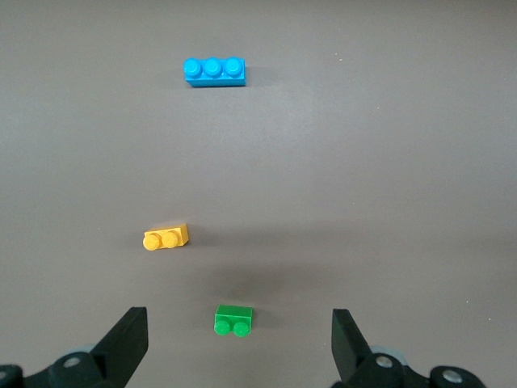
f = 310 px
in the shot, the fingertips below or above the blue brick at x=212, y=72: below
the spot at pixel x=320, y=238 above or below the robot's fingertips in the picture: above
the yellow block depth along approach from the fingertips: 34.6 centimeters
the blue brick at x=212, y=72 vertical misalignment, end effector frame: 22.8 centimeters up
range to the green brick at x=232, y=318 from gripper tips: 39.7 centimeters
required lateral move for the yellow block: left
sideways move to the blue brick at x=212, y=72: 6.5 centimeters to the left
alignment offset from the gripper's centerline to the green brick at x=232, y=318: 3.9 centimeters to the left and 17.6 centimeters down
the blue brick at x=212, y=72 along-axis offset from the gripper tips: 34.3 centimeters
